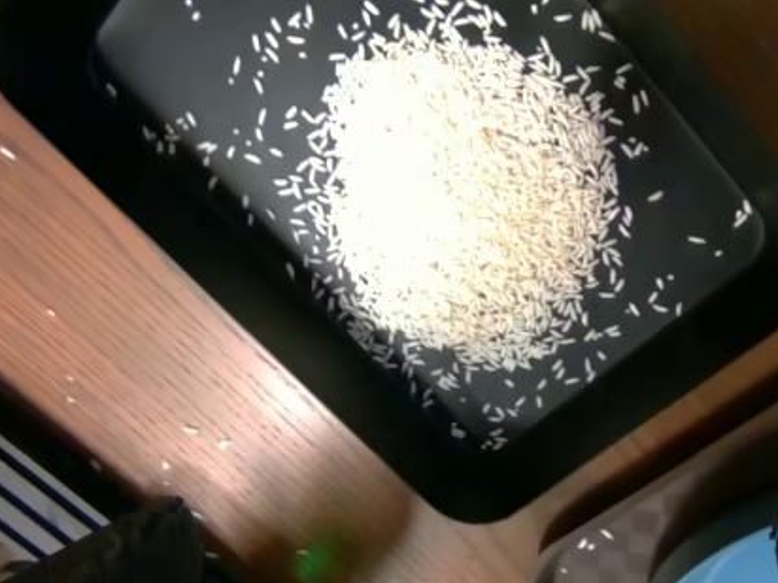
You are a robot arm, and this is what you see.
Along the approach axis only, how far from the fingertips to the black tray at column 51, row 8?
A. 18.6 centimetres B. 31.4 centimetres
A.
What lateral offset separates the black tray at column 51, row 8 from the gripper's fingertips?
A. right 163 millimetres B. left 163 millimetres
B.
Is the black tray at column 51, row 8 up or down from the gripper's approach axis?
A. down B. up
B.
